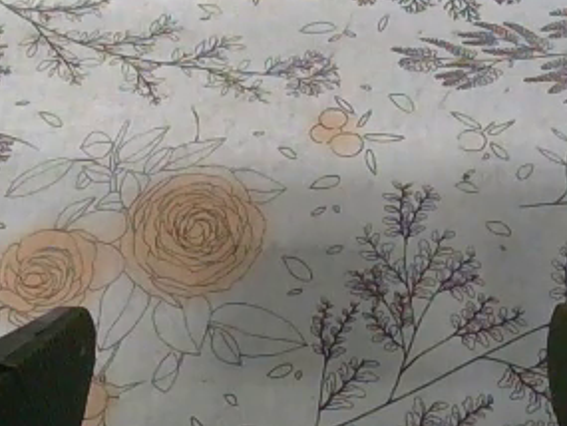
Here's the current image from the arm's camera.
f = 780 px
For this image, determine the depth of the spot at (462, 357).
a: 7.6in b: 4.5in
a
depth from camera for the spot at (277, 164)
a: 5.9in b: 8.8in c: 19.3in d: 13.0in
b
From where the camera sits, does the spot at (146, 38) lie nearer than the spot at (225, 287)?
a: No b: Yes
a
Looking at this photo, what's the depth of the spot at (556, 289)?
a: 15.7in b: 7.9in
b
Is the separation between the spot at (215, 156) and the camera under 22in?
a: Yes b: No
a
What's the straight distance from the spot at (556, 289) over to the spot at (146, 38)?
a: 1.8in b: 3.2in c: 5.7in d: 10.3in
c
